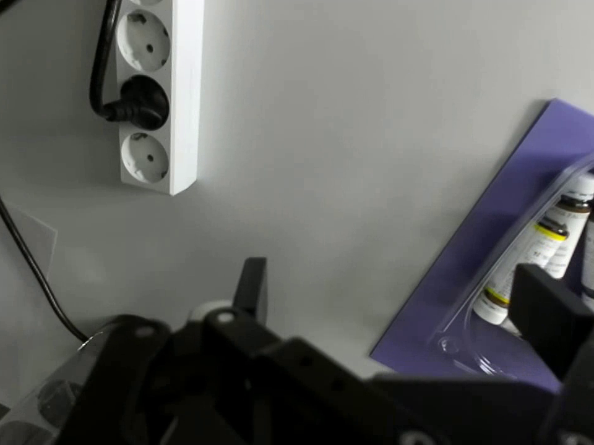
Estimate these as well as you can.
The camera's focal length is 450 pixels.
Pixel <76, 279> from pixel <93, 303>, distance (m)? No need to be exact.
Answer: 0.03 m
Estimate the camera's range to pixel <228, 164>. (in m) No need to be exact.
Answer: 0.37 m
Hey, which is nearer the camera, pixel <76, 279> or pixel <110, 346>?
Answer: Pixel <110, 346>
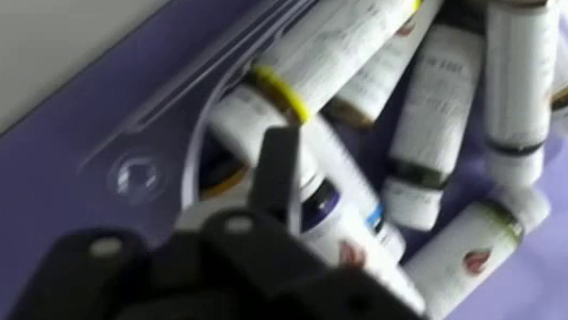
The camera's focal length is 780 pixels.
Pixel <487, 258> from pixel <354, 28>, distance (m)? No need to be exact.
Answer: 0.11 m
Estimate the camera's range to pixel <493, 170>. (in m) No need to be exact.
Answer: 0.28 m
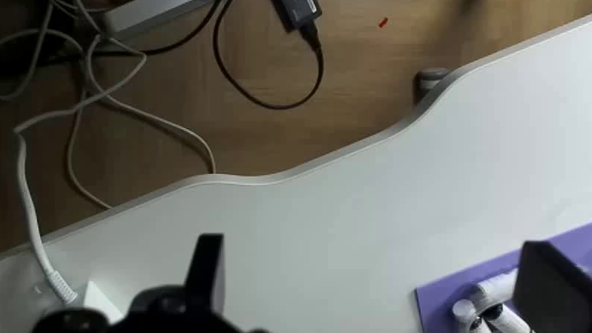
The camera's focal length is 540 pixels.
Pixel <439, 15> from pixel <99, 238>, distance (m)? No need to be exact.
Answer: 1.21 m
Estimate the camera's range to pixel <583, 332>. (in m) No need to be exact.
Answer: 0.13 m
